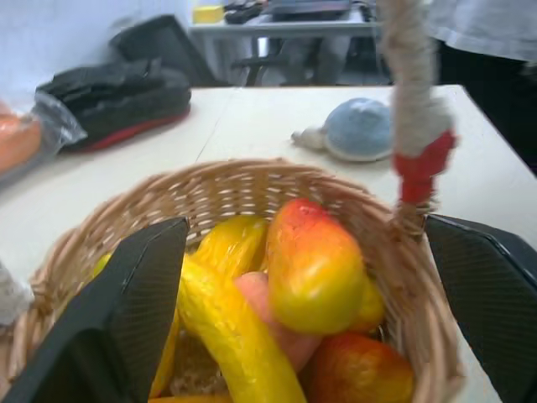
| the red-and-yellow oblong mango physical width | 4.7 cm. |
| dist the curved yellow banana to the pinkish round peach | 2.1 cm. |
